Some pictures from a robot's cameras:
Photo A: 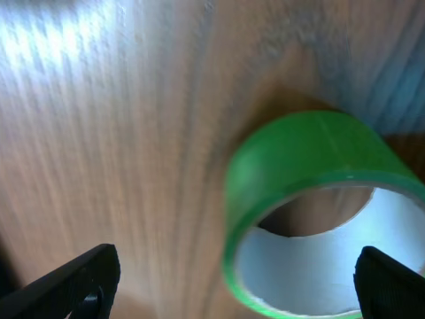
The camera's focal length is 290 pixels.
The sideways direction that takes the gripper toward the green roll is right.
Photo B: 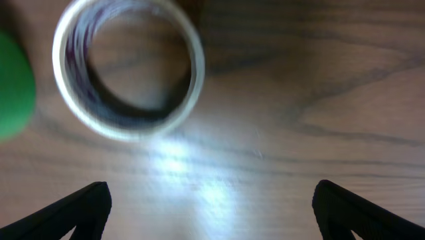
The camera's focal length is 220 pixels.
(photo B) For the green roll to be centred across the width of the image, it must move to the right.
